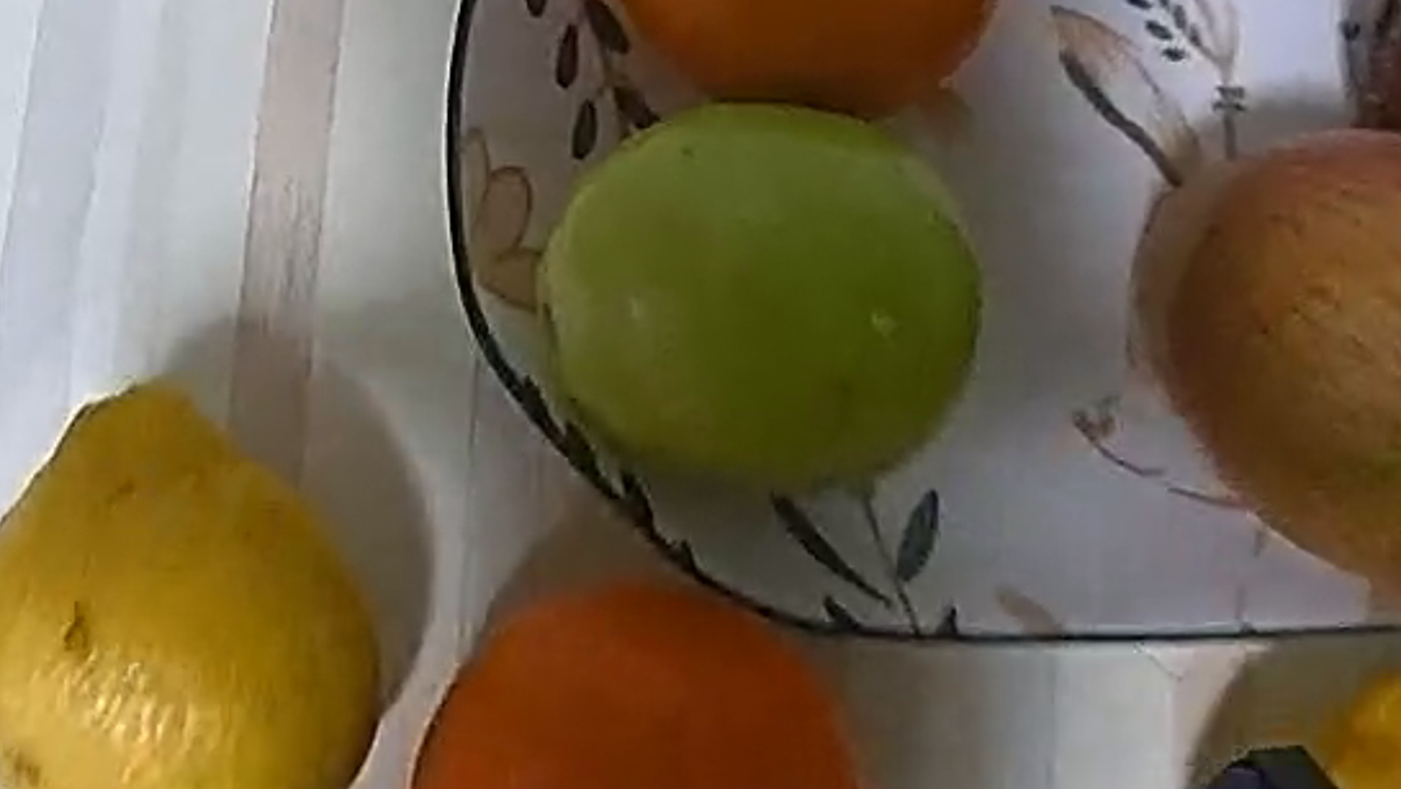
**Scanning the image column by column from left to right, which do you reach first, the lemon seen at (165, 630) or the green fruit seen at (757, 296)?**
the lemon

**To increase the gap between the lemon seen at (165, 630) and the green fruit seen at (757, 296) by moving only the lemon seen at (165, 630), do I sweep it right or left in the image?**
left

